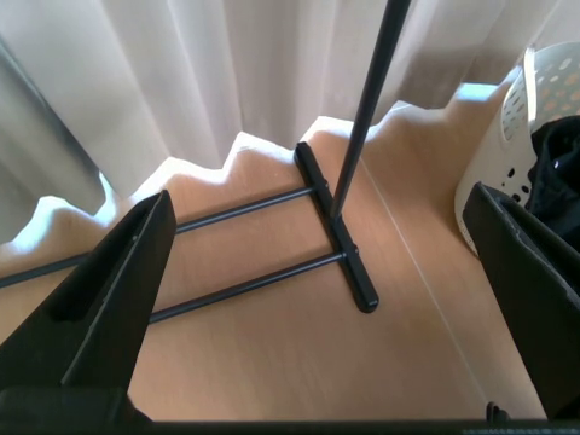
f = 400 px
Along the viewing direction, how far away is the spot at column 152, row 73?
62.0cm
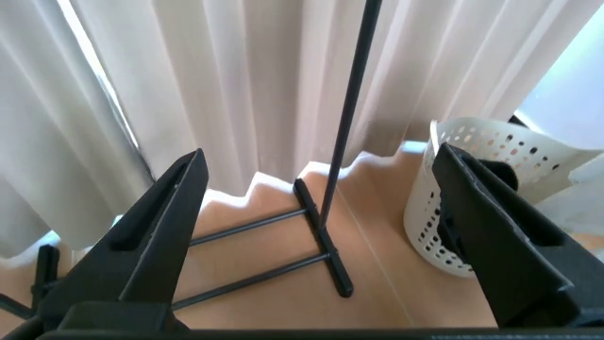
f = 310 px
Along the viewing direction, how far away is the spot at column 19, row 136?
60.9cm
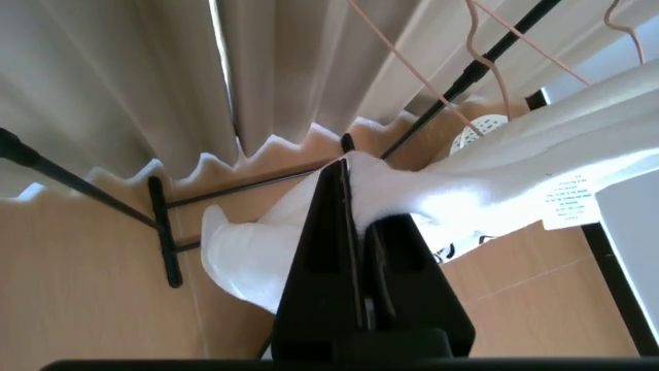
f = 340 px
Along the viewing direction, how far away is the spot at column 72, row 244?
110.8cm
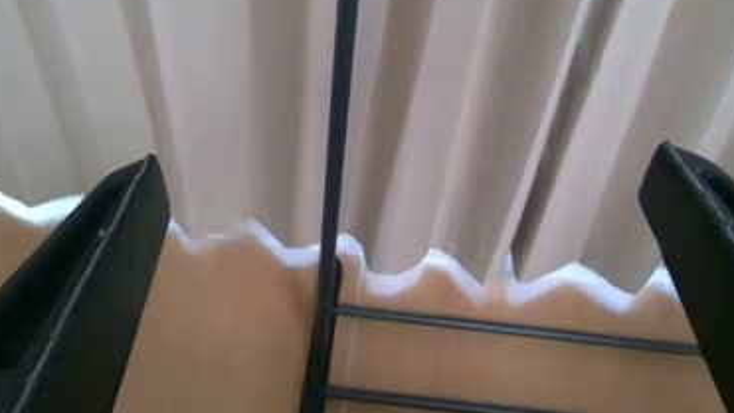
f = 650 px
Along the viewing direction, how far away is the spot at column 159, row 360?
103.2cm
